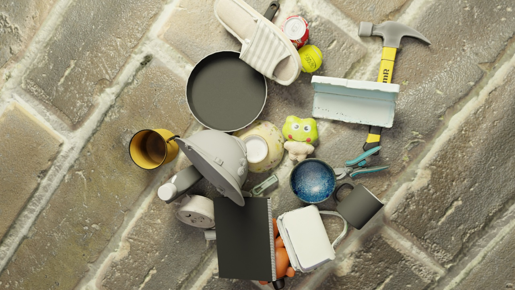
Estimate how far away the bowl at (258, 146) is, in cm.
94.0
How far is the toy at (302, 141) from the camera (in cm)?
93.4
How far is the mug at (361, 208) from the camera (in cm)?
92.1
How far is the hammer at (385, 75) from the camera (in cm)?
90.2
